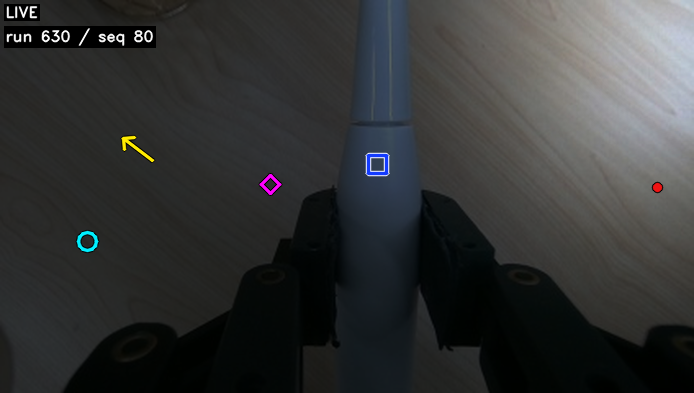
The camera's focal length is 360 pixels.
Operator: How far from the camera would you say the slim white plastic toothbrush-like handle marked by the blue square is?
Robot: 8.7 cm
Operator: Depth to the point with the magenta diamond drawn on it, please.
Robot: 18.9 cm
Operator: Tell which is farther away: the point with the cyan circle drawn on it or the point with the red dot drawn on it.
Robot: The point with the red dot drawn on it
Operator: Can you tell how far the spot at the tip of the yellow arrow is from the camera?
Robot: 18.6 cm
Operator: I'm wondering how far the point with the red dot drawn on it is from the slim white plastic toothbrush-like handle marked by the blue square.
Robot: 21.1 cm
